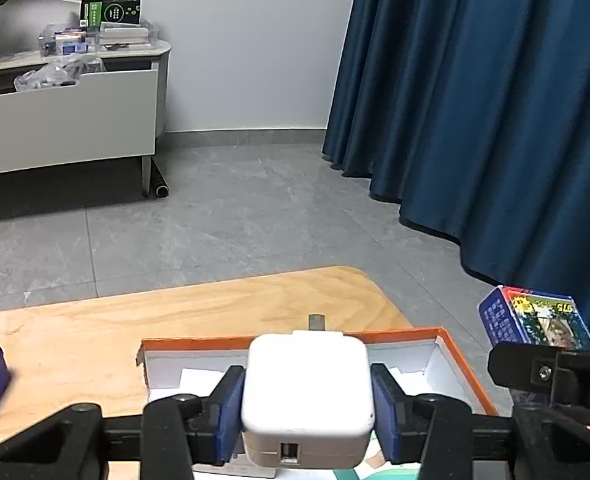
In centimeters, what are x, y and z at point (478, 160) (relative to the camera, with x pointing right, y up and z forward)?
(52.8, 23.6, 123.0)

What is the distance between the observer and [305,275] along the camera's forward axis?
468mm

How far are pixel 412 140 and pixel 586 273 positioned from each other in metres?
0.731

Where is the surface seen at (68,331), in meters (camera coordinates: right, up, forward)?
(-0.191, -0.074, 0.345)

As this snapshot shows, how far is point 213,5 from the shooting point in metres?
1.451

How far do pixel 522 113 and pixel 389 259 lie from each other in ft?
1.806

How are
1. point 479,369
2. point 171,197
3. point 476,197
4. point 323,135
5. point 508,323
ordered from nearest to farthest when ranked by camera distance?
point 508,323
point 479,369
point 476,197
point 171,197
point 323,135

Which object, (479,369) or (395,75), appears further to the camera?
(395,75)

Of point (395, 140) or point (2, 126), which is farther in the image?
point (395, 140)

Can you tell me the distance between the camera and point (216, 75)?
1618 millimetres

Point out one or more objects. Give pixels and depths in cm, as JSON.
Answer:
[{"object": "white power adapter", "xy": [308, 393], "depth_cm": 12.8}, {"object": "TV cabinet", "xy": [46, 123], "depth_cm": 100.8}, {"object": "open orange-rimmed box", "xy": [463, 369], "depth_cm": 31.5}, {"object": "wooden table", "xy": [76, 338], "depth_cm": 34.0}, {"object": "card box", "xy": [536, 320], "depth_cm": 17.8}]

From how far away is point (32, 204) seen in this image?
1.242 meters

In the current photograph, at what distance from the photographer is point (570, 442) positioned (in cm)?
7.5

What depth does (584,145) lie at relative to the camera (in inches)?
34.19

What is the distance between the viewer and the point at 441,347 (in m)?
0.341

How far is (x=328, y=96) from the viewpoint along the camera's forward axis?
1.836m

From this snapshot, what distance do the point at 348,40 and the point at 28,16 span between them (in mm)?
1148

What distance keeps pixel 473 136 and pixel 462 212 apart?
0.239m
